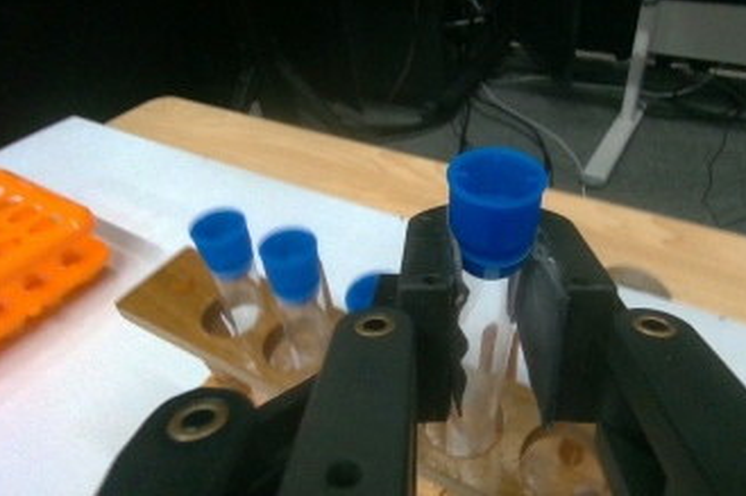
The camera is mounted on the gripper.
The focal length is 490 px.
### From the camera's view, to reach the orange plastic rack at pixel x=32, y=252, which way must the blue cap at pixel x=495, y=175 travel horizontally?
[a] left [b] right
[a] left

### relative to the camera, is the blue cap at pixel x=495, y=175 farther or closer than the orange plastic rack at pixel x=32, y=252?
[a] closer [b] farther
[a] closer

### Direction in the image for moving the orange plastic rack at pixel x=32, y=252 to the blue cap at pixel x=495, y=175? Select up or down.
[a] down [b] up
[b] up

